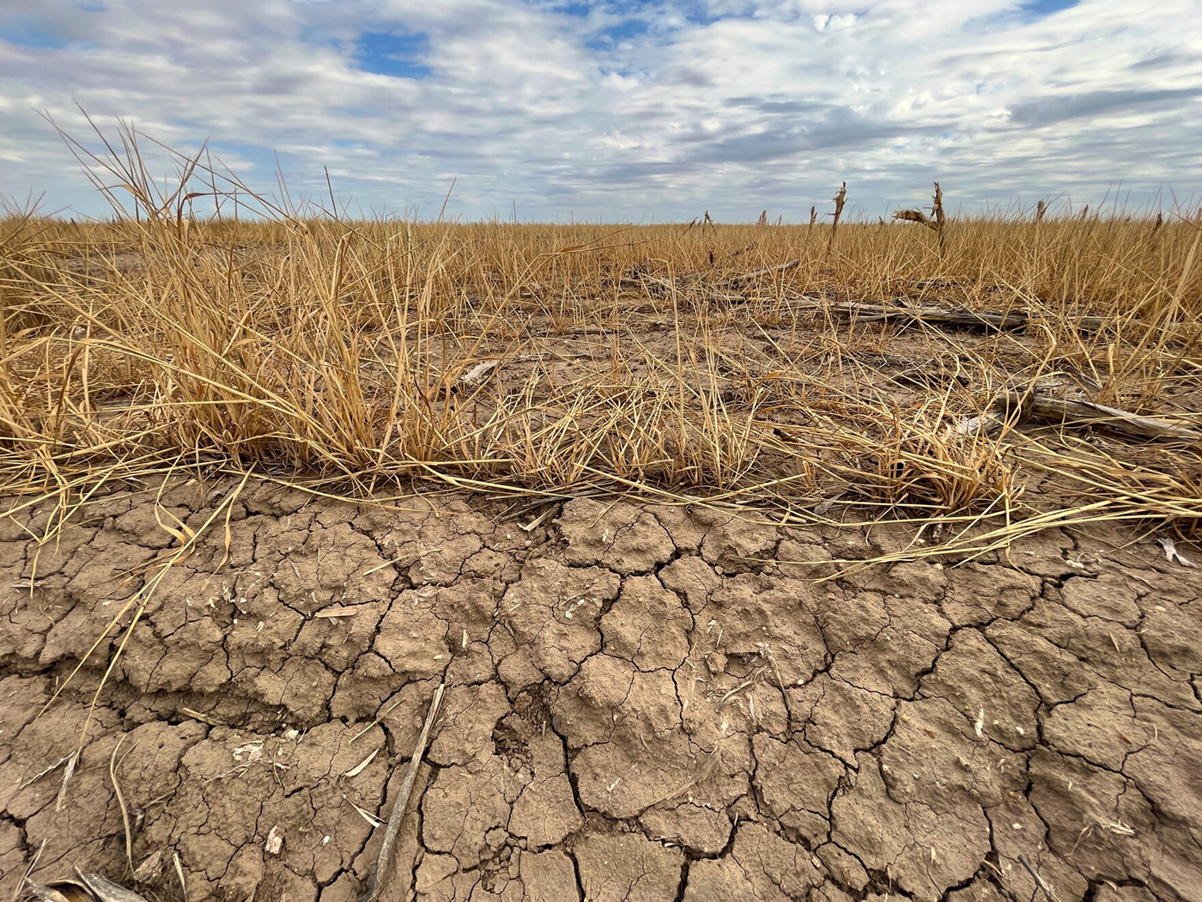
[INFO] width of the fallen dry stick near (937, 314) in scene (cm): 3.2
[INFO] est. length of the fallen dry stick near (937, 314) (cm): 59.6
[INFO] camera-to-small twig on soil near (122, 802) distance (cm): 51.3
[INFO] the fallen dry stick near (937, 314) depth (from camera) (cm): 118.7
